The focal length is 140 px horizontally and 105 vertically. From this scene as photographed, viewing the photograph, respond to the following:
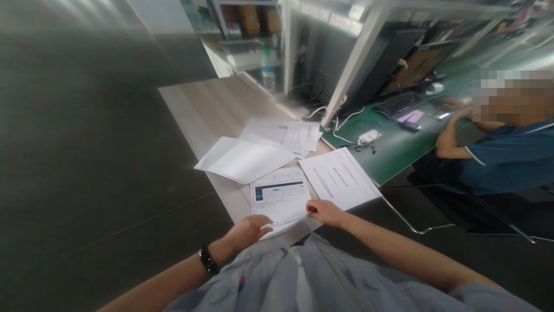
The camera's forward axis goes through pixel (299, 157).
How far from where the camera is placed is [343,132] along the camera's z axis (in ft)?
2.219

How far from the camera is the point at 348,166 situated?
1.939ft

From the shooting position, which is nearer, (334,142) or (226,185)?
(226,185)

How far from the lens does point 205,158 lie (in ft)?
1.819

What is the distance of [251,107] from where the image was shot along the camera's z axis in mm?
738

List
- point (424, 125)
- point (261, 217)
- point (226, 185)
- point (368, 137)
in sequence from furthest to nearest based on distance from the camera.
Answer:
1. point (424, 125)
2. point (368, 137)
3. point (226, 185)
4. point (261, 217)

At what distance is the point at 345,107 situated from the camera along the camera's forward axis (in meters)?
0.621

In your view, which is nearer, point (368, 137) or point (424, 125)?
point (368, 137)

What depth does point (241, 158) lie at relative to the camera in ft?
1.863

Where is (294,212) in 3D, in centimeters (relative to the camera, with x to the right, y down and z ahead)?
(-1.8, 25.3, 47.3)

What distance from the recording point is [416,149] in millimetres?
677

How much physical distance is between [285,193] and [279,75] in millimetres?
790

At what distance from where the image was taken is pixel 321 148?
634mm

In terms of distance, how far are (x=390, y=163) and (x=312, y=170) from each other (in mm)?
356

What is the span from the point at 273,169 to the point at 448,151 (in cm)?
80.1

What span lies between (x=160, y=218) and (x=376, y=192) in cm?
161.0

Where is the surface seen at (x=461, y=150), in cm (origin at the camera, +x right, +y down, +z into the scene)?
(73.3, -3.8, 62.0)

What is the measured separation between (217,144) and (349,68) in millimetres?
601

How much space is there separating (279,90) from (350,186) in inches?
29.80

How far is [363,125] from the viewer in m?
0.722

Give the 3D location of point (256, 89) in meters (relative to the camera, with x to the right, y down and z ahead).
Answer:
(-0.252, -0.515, 0.788)

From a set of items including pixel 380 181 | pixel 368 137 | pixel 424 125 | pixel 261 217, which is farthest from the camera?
pixel 424 125

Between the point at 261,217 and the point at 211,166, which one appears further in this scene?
the point at 211,166
